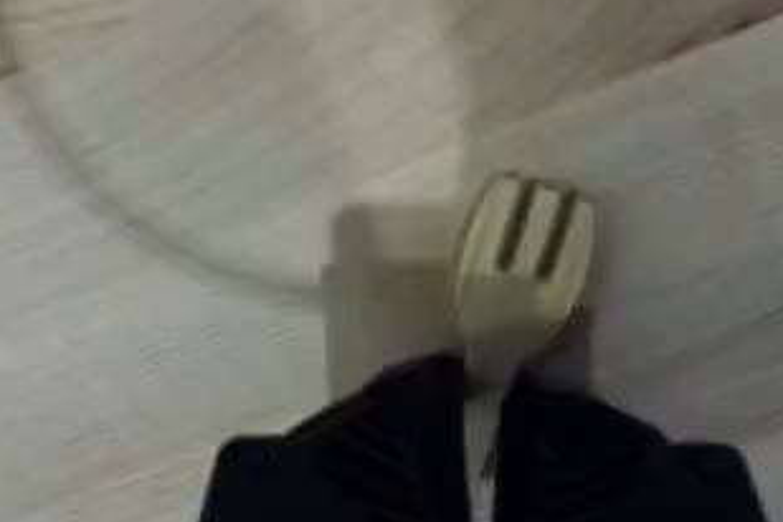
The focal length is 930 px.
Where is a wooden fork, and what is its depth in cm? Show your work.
Location: (520, 259)
Opposite edges: (452, 264), (583, 301)
Apparent span = √((583 - 452)² + (301 - 264)²) = 136 px
Actual span ≈ 2.8 cm
Depth = focal length × actual span / apparent span = 930 × 2.8 / 136 = 19.1 cm
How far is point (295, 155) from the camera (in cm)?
18.3
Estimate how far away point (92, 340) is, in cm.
20.3
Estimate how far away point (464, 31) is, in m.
0.17
